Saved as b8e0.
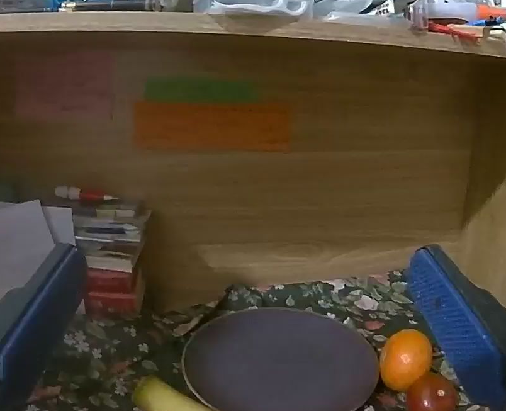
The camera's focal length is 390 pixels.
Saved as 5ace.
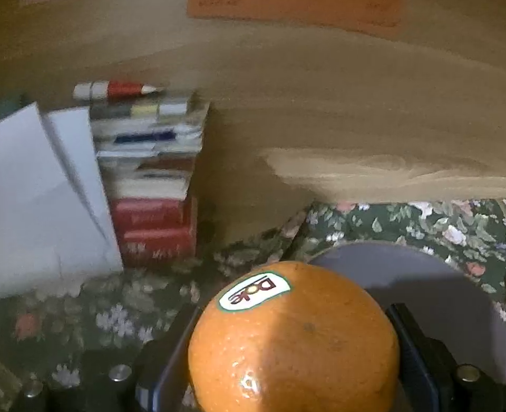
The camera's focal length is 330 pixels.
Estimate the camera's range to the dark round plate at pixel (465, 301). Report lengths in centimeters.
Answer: The image puts the dark round plate at pixel (465, 301) at a depth of 23.4 cm.
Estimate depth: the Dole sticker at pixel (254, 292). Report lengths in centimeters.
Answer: The image puts the Dole sticker at pixel (254, 292) at a depth of 8.8 cm.
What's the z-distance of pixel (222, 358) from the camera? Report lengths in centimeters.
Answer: The distance from the camera to pixel (222, 358) is 7.5 cm.
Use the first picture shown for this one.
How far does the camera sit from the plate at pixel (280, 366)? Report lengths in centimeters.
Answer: In camera coordinates, the plate at pixel (280, 366) has a depth of 38.3 cm.
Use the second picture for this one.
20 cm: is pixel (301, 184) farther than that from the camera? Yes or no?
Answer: Yes.
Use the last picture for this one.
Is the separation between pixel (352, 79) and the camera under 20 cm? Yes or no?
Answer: No.
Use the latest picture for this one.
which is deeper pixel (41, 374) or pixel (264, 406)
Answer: Comparing pixel (264, 406) and pixel (41, 374), the more distant object is pixel (41, 374).
